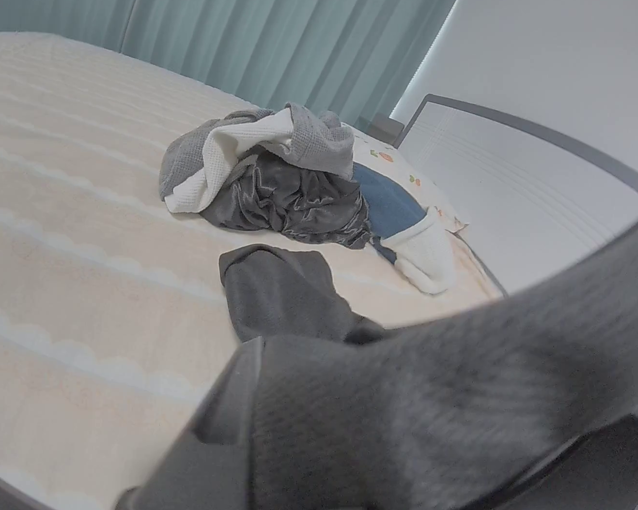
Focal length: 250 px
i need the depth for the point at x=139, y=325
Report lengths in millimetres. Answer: About 131 millimetres.
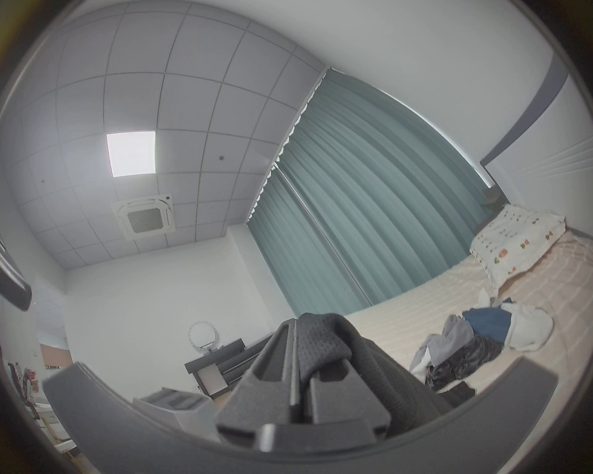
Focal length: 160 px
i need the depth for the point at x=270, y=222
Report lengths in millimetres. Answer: About 2987 millimetres.
